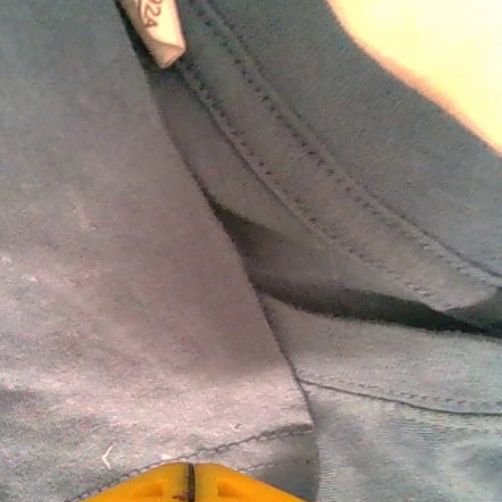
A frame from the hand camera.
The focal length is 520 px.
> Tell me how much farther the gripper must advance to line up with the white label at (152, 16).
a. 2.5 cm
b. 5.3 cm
a
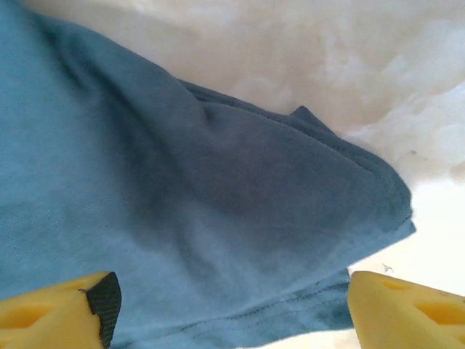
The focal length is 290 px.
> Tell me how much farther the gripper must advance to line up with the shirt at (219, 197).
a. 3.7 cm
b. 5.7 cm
a
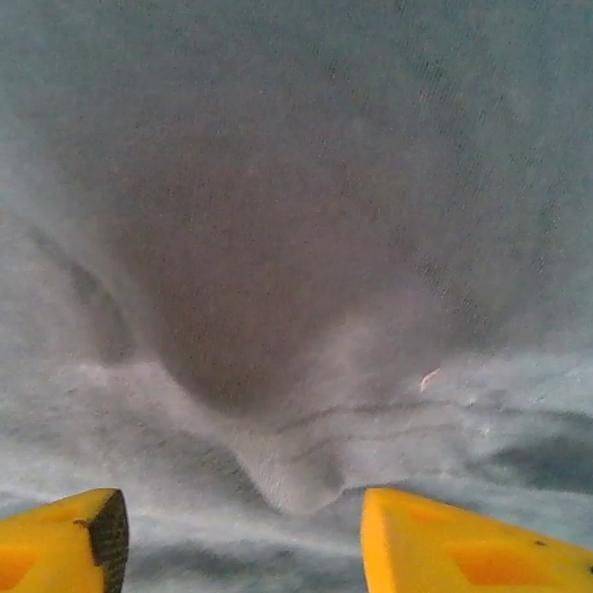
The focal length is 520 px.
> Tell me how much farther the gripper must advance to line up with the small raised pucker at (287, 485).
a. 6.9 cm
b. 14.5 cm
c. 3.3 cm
c
